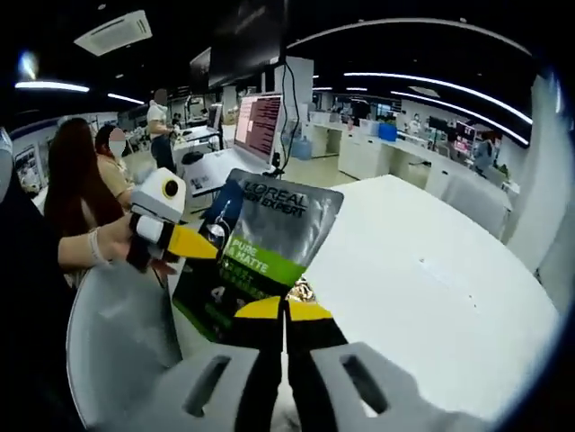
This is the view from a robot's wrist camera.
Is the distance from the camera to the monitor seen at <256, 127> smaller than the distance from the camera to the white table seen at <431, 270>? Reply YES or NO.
NO
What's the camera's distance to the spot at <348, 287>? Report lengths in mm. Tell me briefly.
About 363 mm.
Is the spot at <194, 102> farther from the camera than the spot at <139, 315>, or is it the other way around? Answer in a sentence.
The spot at <194, 102> is farther.
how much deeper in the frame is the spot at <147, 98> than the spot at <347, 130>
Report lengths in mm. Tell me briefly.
Approximately 815 mm.
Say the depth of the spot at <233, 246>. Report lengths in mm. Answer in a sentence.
The camera is 153 mm from the spot at <233, 246>.
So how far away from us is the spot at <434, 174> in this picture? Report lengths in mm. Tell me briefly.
Estimated at 1633 mm.
